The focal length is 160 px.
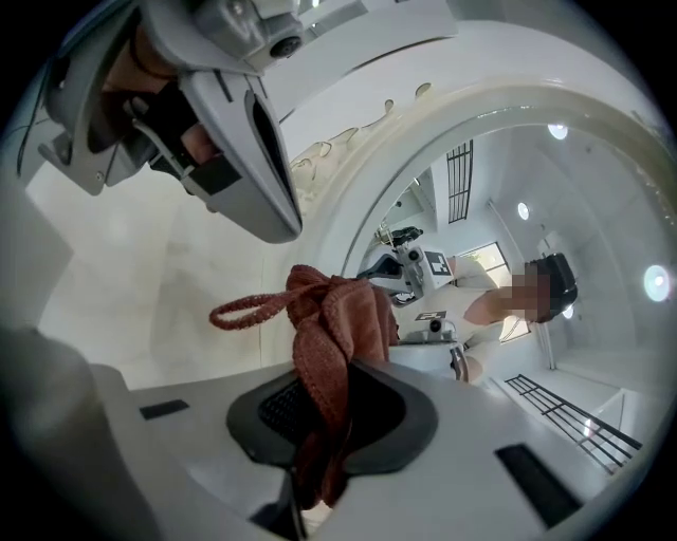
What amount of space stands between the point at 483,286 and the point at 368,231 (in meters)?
0.60

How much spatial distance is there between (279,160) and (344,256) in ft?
0.35

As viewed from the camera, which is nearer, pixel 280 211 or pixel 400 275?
pixel 280 211

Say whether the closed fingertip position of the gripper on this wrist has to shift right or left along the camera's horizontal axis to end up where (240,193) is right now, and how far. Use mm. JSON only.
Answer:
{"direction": "left", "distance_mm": 35}

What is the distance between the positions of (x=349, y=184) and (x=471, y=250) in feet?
22.21

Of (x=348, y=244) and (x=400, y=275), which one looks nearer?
(x=348, y=244)

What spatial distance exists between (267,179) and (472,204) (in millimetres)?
6806

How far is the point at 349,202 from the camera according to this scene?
159 millimetres

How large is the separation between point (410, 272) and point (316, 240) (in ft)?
0.58

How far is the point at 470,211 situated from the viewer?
15.395ft

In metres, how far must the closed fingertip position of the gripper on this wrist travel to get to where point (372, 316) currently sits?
0.04

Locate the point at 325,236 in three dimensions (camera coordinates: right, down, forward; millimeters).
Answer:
(-14, -39, 161)

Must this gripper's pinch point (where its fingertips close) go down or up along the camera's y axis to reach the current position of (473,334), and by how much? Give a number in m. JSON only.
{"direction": "down", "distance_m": 0.163}

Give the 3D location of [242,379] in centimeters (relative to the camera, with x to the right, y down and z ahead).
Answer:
(-4.6, 5.2, 6.2)

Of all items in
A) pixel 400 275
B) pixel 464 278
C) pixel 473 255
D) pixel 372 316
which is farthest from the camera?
pixel 473 255

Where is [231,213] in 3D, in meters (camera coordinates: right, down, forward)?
(-0.053, -0.030, 0.068)

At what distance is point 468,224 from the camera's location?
4.79 metres

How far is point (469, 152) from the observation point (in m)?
2.77

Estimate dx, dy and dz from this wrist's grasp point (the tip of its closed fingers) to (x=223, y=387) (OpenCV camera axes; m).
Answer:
(-0.043, -0.003, -0.054)

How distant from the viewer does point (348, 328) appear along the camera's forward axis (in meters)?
0.10

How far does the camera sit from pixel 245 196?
2.39 inches

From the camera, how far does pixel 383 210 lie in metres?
0.17

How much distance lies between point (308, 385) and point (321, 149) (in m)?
0.29

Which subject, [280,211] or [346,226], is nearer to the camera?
[280,211]

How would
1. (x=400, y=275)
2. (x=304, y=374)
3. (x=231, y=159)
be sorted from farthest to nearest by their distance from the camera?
1. (x=400, y=275)
2. (x=304, y=374)
3. (x=231, y=159)

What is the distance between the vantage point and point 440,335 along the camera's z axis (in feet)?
0.62

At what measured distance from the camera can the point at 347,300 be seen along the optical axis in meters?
0.10
